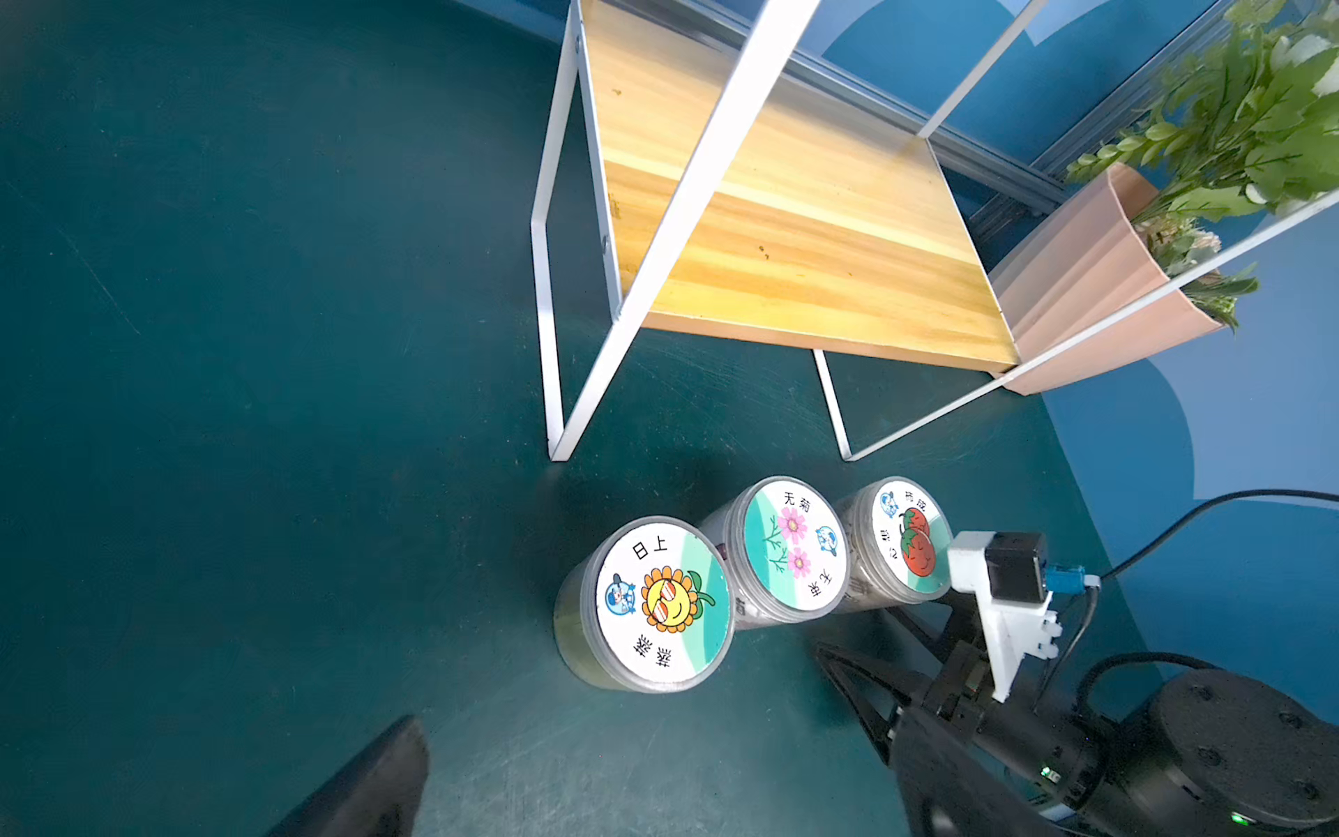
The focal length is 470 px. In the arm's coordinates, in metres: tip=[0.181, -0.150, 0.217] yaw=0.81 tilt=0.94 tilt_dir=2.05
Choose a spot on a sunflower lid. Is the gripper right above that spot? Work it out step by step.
Sunflower lid: pixel (662, 591)
Going straight down, the gripper lands at: (519, 679)
Gap right in the image ≈ 0.054 m
Gap up in the image ≈ 0.039 m
Image right, in the arm's axes = (cos(yaw), sin(yaw)) = (cos(0.81), sin(0.81)) = (0.689, 0.724)
Image up, in the arm's axes = (-sin(yaw), cos(yaw)) = (-0.724, 0.689)
Move = gap right × image right + gap up × image up = 0.054 × (0.689, 0.724) + 0.039 × (-0.724, 0.689) = (0.009, 0.066) m
Target = tip + move = (0.181, -0.150) + (0.009, 0.066) = (0.190, -0.084) m
Length of the move = √(0.009² + 0.066²) = 0.067 m
Lined up (within 0.02 m)? 0.067 ≥ 0.02, so no
